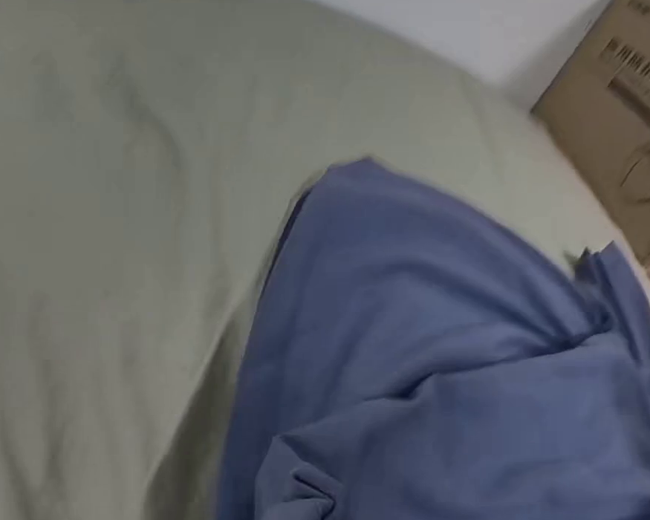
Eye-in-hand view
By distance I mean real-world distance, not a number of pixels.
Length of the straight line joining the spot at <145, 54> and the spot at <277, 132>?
Approximately 0.169 metres

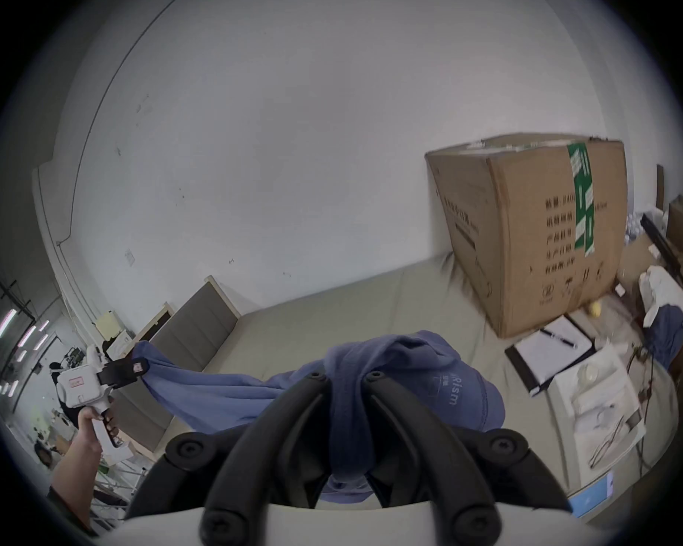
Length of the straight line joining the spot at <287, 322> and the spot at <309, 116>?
Approximately 1.035 metres

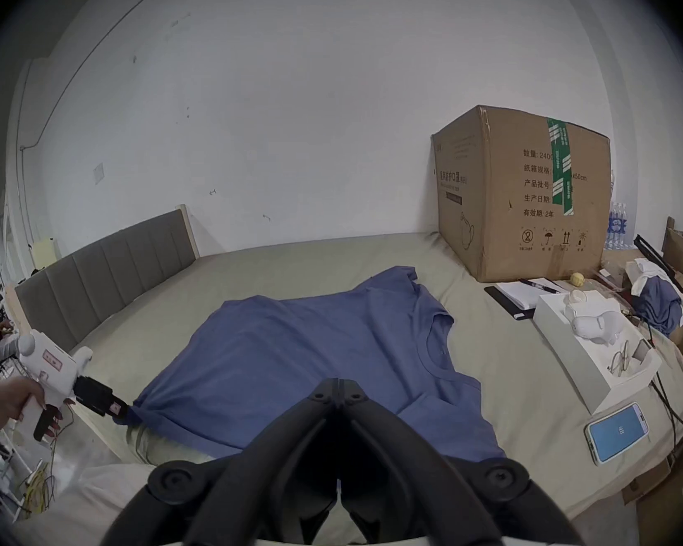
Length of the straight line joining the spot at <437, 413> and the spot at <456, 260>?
Approximately 0.635 metres

